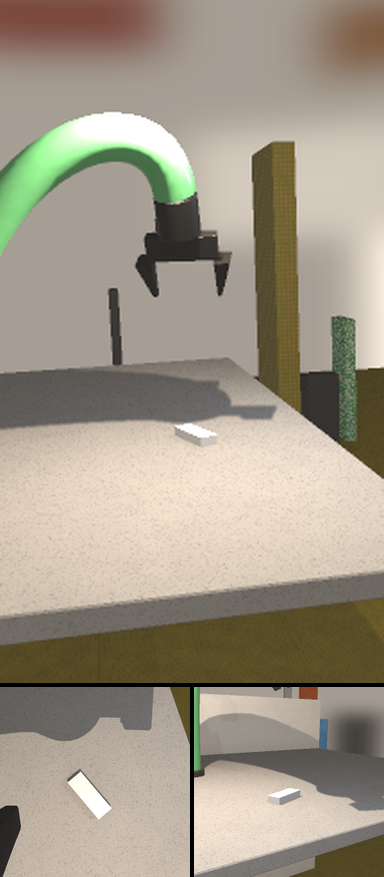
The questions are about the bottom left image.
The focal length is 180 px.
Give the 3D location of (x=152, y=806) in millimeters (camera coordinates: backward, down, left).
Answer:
(-371, 48, -113)

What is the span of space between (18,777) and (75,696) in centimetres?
19.9

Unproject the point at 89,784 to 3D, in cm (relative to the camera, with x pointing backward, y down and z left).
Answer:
(-34.5, 0.5, 1.1)

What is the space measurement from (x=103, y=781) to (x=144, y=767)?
89 mm

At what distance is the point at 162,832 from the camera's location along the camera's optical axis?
0.370 m

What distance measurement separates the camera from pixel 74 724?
1.193 ft

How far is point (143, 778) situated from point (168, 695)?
0.589ft

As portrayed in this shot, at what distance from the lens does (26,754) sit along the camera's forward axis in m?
0.354

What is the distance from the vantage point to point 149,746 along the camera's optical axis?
1.229ft

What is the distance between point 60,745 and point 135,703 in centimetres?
17.5

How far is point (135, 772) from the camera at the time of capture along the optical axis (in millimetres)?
370

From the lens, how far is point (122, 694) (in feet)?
1.226

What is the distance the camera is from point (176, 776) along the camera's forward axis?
14.83 inches

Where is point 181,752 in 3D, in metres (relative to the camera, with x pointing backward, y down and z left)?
(-0.379, -0.060, -0.174)

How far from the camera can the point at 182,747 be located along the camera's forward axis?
380 mm

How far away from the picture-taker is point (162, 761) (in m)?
0.376
